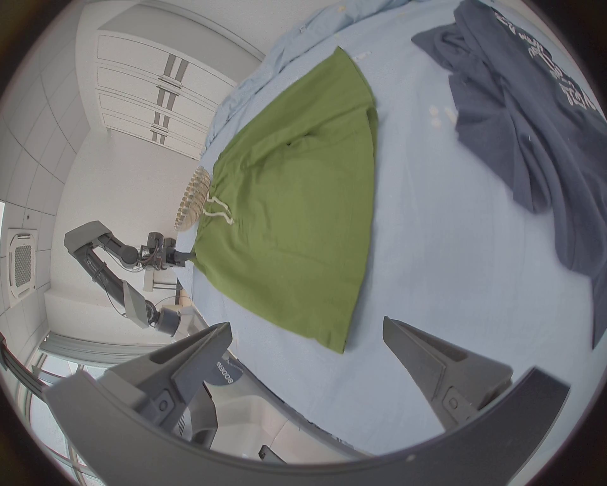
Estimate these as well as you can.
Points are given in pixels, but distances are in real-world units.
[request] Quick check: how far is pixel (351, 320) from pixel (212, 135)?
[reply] 130 centimetres or so.
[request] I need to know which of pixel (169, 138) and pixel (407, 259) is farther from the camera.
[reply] Pixel (169, 138) lies farther out.
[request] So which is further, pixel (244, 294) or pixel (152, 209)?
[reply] Pixel (152, 209) lies farther out.
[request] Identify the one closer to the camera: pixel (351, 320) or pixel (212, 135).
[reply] The closer one is pixel (351, 320).
